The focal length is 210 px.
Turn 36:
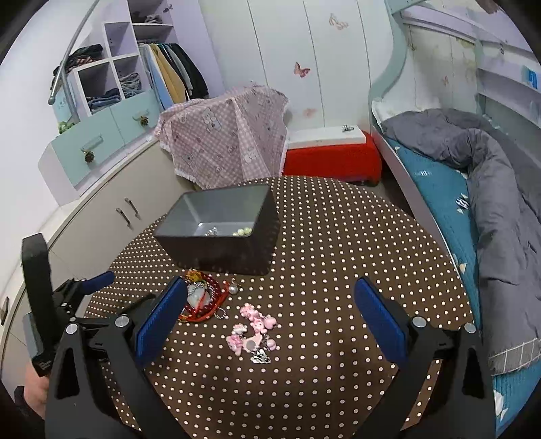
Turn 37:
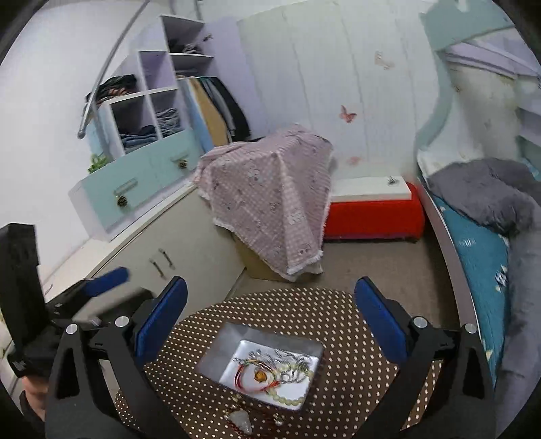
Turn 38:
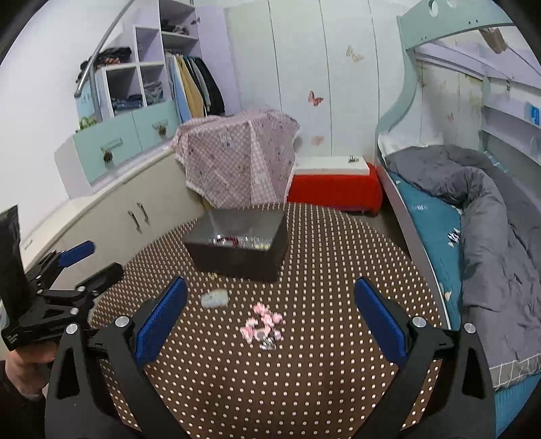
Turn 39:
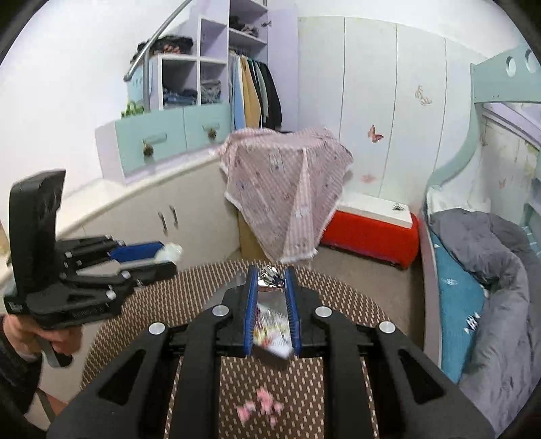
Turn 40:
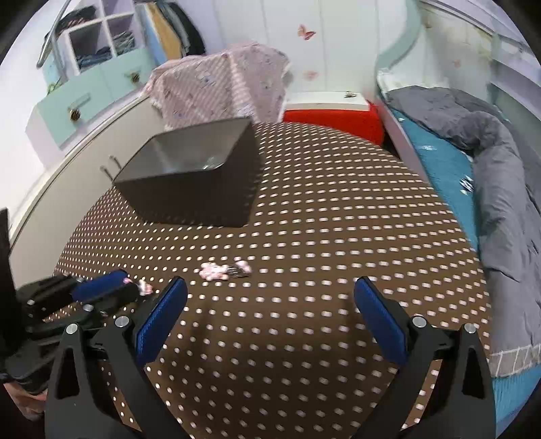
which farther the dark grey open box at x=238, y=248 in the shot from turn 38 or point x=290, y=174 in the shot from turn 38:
Point x=290, y=174 in the shot from turn 38.
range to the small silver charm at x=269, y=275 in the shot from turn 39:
0.130 metres.
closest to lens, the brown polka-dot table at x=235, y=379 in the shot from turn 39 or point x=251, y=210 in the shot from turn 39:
The brown polka-dot table at x=235, y=379 in the shot from turn 39.
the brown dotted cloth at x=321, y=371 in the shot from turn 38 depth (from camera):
0.178 metres.
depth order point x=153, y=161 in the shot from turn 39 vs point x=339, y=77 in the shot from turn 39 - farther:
Point x=339, y=77 in the shot from turn 39.
